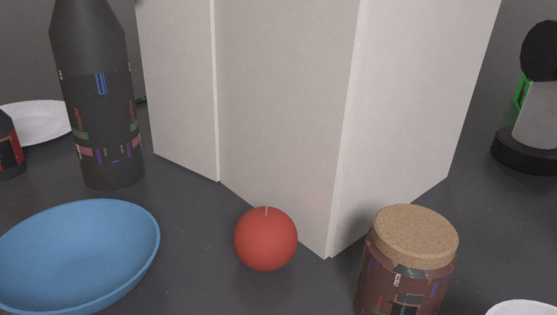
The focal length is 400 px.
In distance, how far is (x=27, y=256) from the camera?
1.208ft

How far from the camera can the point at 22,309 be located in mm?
319

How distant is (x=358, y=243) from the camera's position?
0.432m

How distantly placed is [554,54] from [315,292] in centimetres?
42.5

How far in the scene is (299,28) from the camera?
333 mm

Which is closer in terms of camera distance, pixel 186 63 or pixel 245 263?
pixel 245 263

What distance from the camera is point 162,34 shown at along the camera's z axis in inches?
18.28

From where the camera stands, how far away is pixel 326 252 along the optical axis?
406 mm

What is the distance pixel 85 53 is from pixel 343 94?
0.271 meters

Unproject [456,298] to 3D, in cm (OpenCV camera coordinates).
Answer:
(16.7, 13.2, 37.3)

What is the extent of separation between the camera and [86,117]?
0.443 m

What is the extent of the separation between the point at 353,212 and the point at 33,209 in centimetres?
36.1

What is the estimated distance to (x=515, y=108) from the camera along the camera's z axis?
2.598 feet

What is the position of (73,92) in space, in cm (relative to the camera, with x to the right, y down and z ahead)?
(-22.2, -7.0, 43.0)

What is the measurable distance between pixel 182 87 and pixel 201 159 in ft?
0.311

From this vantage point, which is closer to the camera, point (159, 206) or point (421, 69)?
point (421, 69)

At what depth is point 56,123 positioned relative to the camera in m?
0.639

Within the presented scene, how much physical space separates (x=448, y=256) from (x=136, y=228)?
11.38 inches

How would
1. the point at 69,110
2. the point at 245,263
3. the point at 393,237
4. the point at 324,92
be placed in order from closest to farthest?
the point at 393,237
the point at 324,92
the point at 245,263
the point at 69,110

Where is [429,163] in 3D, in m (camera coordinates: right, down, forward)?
(0.186, 0.007, 0.491)

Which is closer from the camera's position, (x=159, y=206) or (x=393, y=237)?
(x=393, y=237)

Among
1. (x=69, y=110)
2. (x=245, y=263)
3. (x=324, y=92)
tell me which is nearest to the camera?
(x=324, y=92)

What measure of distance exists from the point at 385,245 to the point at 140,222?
9.41 inches
